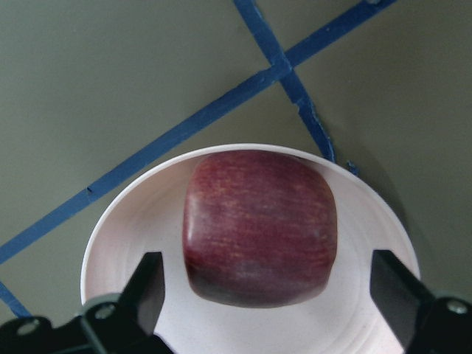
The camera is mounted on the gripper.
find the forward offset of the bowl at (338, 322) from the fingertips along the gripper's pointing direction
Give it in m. 0.056 m
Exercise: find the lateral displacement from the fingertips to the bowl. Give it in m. 0.051 m to the right
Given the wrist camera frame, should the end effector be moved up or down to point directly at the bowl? down
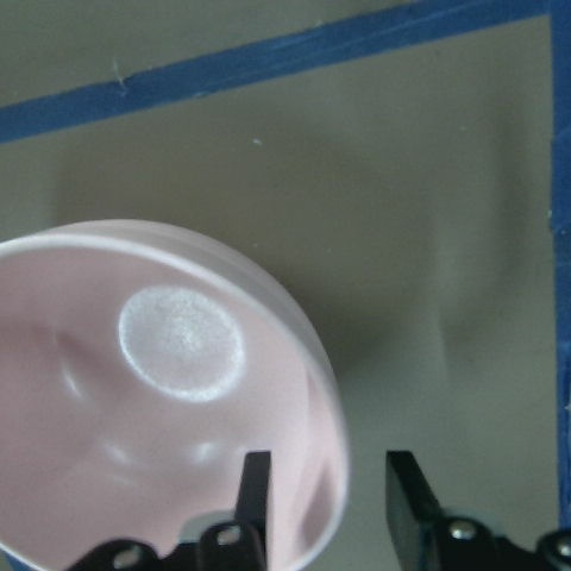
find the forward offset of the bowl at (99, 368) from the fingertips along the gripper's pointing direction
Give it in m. 0.041 m
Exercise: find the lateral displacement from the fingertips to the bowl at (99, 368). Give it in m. 0.081 m to the left
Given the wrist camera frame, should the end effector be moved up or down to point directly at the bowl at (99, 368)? up
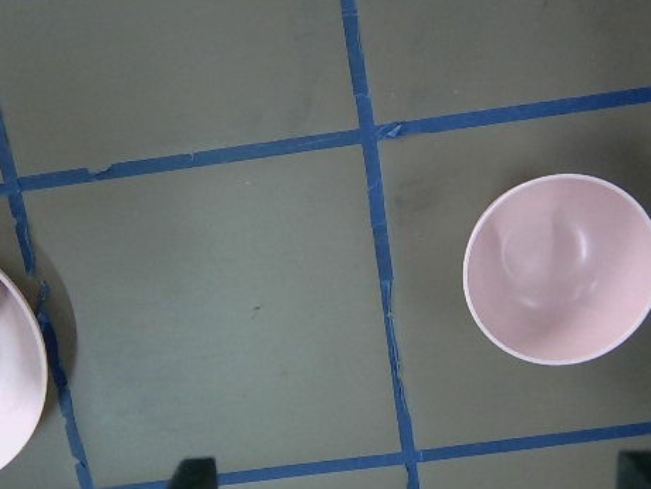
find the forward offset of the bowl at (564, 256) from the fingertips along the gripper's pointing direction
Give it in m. 0.285 m
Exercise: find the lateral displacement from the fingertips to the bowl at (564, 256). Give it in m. 0.120 m to the right
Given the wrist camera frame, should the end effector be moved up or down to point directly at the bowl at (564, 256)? up
